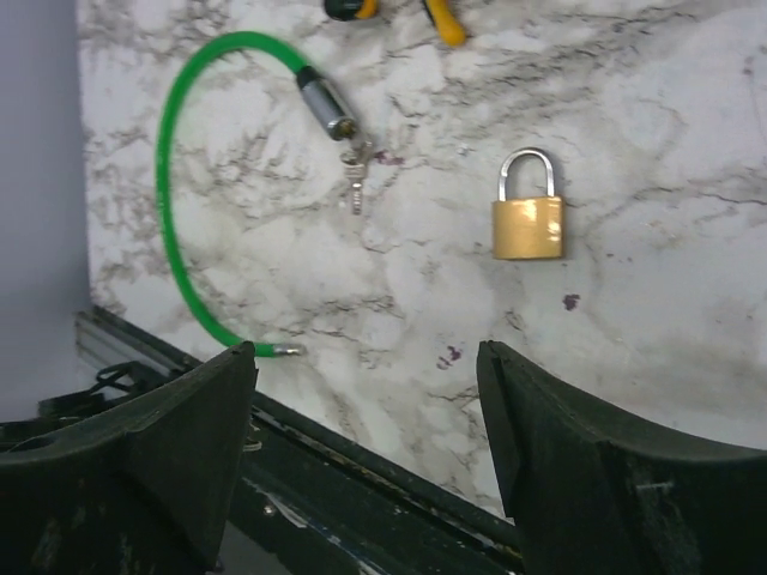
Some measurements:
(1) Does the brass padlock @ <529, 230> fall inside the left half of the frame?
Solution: no
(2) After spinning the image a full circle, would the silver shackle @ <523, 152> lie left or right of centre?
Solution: right
